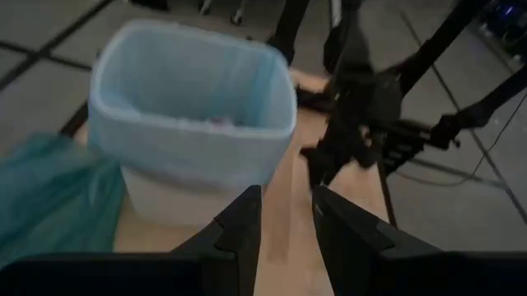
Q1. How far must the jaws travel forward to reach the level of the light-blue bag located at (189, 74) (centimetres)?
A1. Roughly 32.0 cm ahead of the tips.

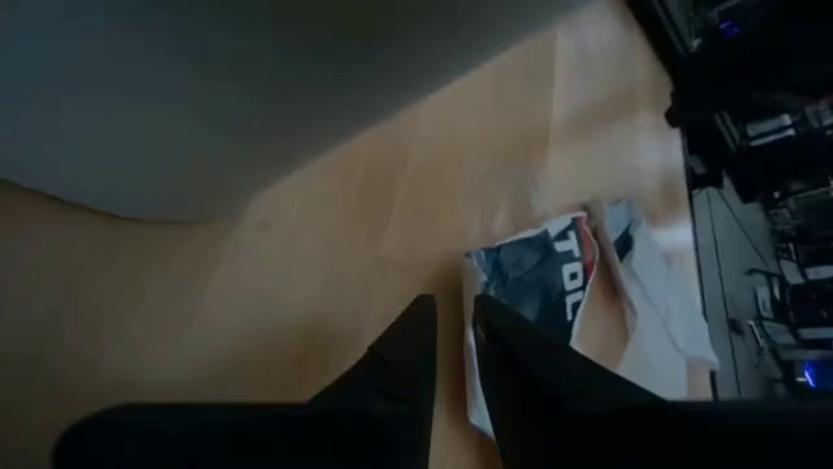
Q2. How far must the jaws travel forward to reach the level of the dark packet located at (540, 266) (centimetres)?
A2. Roughly 5.2 cm ahead of the tips.

